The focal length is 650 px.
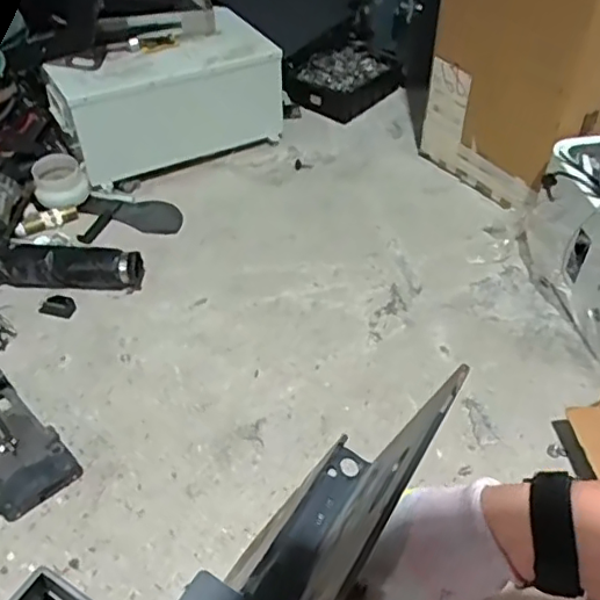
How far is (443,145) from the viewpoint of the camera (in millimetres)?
1275

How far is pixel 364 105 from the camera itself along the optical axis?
1.423 metres

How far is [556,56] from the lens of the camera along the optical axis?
1009mm

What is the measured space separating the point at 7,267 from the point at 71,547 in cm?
48.9

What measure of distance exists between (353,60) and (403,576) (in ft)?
4.154

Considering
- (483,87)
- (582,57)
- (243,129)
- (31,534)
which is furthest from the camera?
(243,129)

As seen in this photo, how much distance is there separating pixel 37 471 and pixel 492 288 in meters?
0.755

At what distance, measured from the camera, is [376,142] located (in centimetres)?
137.9

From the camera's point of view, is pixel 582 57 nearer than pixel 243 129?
Yes

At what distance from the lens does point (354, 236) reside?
117.8cm

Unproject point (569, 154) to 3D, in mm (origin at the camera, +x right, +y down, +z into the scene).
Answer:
(436, -235, 1052)

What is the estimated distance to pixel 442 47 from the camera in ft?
3.707

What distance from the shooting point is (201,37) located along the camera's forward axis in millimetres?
1248

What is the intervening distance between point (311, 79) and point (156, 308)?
629 millimetres

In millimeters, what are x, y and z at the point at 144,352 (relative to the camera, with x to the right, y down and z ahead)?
(-243, 82, 1030)

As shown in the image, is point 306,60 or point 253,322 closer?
point 253,322

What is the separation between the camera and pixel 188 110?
1228mm

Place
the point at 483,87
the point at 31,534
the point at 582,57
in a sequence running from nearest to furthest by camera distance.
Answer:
the point at 31,534, the point at 582,57, the point at 483,87

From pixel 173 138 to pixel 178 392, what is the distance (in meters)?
0.527

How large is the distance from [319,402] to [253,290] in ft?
0.824

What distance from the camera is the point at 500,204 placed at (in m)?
1.233

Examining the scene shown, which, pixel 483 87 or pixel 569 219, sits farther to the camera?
pixel 483 87

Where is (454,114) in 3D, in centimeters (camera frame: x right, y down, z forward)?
(28.5, -34.2, 121.0)
